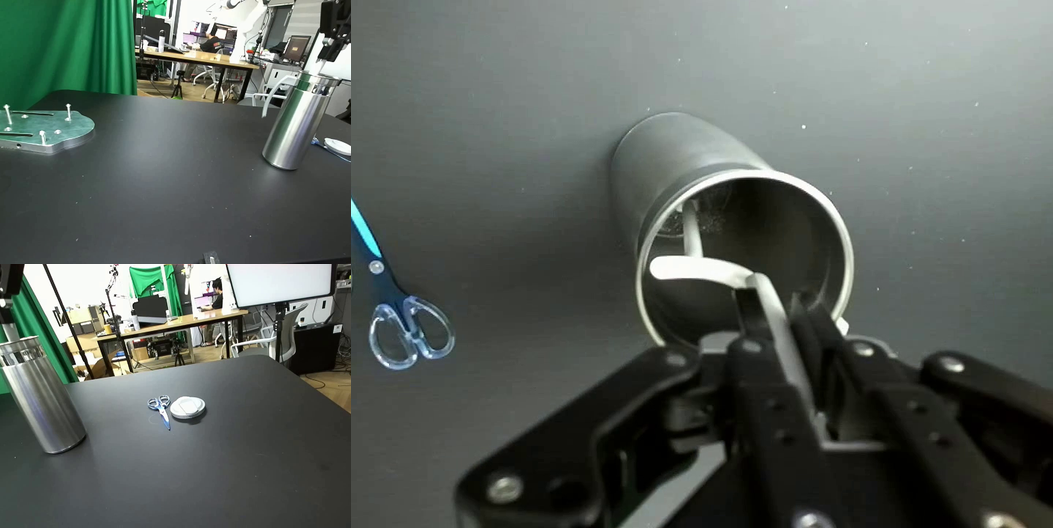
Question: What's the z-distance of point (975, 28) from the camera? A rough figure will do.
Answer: In this image, the depth of point (975, 28) is roughly 42 centimetres.

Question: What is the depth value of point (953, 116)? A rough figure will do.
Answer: The distance between the lens and point (953, 116) is 44 centimetres.

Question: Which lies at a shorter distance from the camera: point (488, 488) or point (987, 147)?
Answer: Between point (987, 147) and point (488, 488), the nearer to the camera turns out to be point (488, 488).

